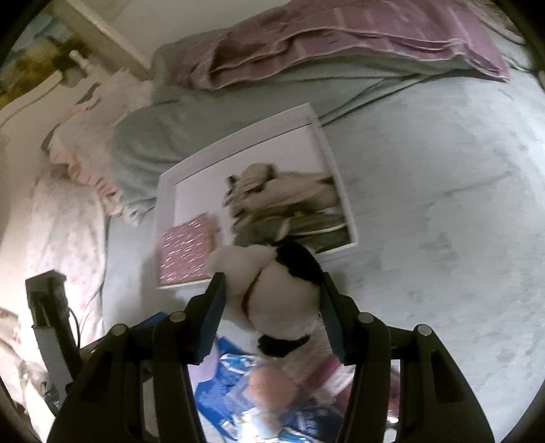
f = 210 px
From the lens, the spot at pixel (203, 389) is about 8 inches away.
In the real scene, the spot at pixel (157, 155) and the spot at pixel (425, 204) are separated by 16 inches, point to point.
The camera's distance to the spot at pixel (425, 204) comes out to 7 inches.
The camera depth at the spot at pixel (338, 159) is 9 inches.
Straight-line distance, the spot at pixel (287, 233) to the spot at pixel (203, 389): 9 inches.
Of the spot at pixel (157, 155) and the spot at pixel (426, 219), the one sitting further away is the spot at pixel (157, 155).
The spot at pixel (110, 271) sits 17 inches from the camera.
